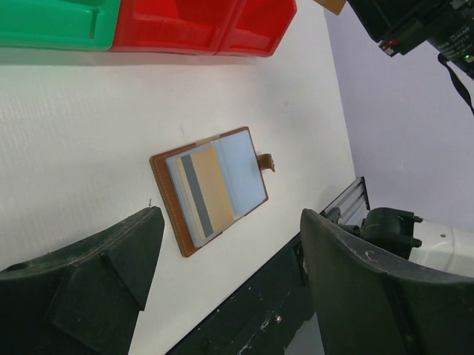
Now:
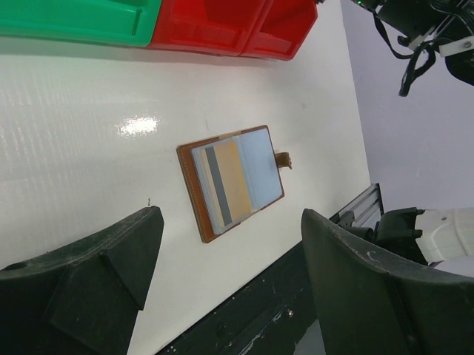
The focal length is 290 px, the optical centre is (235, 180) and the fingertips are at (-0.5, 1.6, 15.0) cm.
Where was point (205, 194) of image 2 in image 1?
[182, 206]
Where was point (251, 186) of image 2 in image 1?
[232, 193]
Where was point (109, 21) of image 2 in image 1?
[61, 23]
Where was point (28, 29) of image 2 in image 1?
out of view
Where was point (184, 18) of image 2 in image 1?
[150, 17]
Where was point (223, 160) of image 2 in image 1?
[201, 168]
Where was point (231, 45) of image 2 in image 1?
[205, 44]
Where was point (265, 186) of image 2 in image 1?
[247, 191]
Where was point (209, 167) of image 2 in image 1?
[186, 176]
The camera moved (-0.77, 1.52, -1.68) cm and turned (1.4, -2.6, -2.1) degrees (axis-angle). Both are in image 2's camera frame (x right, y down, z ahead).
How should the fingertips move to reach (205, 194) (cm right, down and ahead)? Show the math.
Same point in image 1: (182, 206)
Lens distortion: small
Corrected for the turn = (182, 206) rotated by (-1.4, 2.6, 2.1) degrees = (194, 211)
Disparity in y = 211 - 194 = 17 px
Pixels from centre = 211 - 180 = 31 px
Depth = (focal length * move down - pixels from centre * move ahead) / disparity = (290 * 1.52 - 31 * (-1.68)) / 17 = (440.8 - (-52.08)) / 17 = 492.88 / 17 = 29.0 cm
Right of the camera = (x - centre x) * depth / focal length = (205 - 235) * 29.0 / 290 = -3.0 cm
Down from the camera = (y - centre y) * depth / focal length = (194 - 180) * 29.0 / 290 = 1.4 cm
Offset = (right, down, depth) - fingertips = (-3.0, 1.4, 29.0) - (-0.5, 1.6, 15.0) = (-2.5, -0.2, 14.0) cm
Between the fingers? no
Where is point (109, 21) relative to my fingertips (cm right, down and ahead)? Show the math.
Same point in image 1: (61, 23)
Lens distortion: small
Corrected for the turn = (61, 23) rotated by (-1.4, 2.6, 2.1) degrees = (86, 30)
Disparity in x = 86 - 109 = -23 px
Pixels from centre = 86 - 235 = -149 px
Depth = (focal length * move right - pixels from centre * move ahead) / disparity = (290 * (-0.77) - (-149) * (-1.68)) / (-23) = (-223.3 - 250.32) / (-23) = -473.62 / (-23) = 20.6 cm
Right of the camera ≈ -9.0 cm
Down from the camera ≈ -11.6 cm
Offset = (right, down, depth) - fingertips = (-9.0, -11.6, 20.6) - (-0.5, 1.6, 15.0) = (-8.5, -13.2, 5.6) cm
Between the fingers? no
